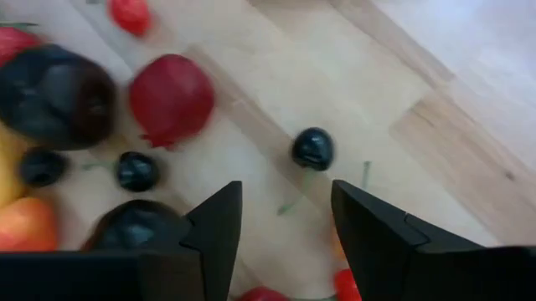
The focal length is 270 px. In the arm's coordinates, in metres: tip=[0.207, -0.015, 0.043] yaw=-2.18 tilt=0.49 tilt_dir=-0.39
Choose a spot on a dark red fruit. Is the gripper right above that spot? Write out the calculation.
Dark red fruit: pixel (172, 99)
Spot straight below the gripper: (294, 191)
Offset right in the picture ≈ -0.059 m
Offset up in the picture ≈ 0.046 m
Picture right, in the arm's axes = (cos(yaw), sin(yaw)) = (cos(-2.18), sin(-2.18)) = (-0.572, -0.820)
Picture up, in the arm's axes = (-sin(yaw), cos(yaw)) = (0.820, -0.572)
Move = offset right × picture right + offset up × picture up = -0.059 × (-0.572, -0.820) + 0.046 × (0.820, -0.572) = (0.071, 0.022) m
Target = tip + move = (0.207, -0.015) + (0.071, 0.022) = (0.278, 0.007) m
Length of the move = √(0.071² + 0.022²) = 0.074 m
Lined up (within 0.02 m)? 0.074 ≥ 0.02, so no
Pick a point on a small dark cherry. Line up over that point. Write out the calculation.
Small dark cherry: pixel (311, 149)
Spot straight below the gripper: (294, 191)
Offset right in the picture ≈ 0.011 m
Offset up in the picture ≈ 0.023 m
Picture right, in the arm's axes = (cos(yaw), sin(yaw)) = (cos(-2.18), sin(-2.18)) = (-0.572, -0.820)
Picture up, in the arm's axes = (-sin(yaw), cos(yaw)) = (0.820, -0.572)
Move = offset right × picture right + offset up × picture up = 0.011 × (-0.572, -0.820) + 0.023 × (0.820, -0.572) = (0.013, -0.022) m
Target = tip + move = (0.207, -0.015) + (0.013, -0.022) = (0.220, -0.037) m
Length of the move = √(0.013² + (-0.022)²) = 0.026 m
Lined up already (within 0.02 m)? 0.026 ≥ 0.02, so no
